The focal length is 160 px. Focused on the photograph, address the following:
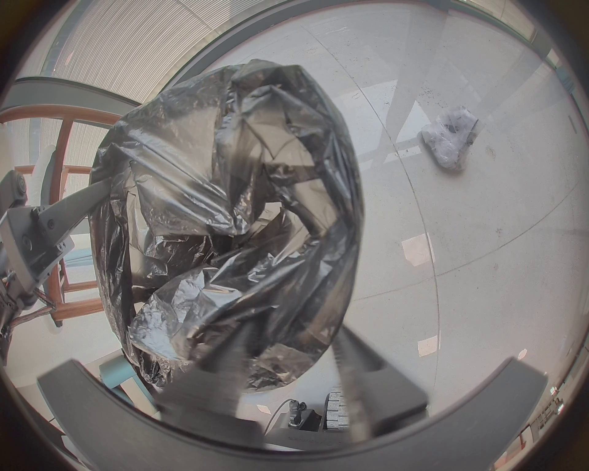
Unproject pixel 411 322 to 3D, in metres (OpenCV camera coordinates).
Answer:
(0.246, 0.181, 0.260)

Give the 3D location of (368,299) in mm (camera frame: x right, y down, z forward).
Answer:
(151, 129, 293)

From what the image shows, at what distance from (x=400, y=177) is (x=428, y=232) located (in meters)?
0.121

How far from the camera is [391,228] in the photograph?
27.4cm

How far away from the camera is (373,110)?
26.3 centimetres

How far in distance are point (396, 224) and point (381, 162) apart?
0.125m

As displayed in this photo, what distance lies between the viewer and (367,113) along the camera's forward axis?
268 mm

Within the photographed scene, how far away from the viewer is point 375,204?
28.2 centimetres

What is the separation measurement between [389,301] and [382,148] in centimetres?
31.0

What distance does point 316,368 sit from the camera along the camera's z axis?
1.094 feet

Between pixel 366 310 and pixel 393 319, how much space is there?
0.063 meters

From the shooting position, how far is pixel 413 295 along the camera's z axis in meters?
0.261

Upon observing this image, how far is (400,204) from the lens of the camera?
26.5 centimetres

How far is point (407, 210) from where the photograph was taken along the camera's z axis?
0.262 meters

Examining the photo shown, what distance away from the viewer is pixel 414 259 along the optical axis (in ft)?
0.855

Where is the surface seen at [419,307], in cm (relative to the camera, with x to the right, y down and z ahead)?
(25.7, 14.5, 25.6)

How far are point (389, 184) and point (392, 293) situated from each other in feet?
0.709

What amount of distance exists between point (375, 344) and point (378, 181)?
34.5 cm
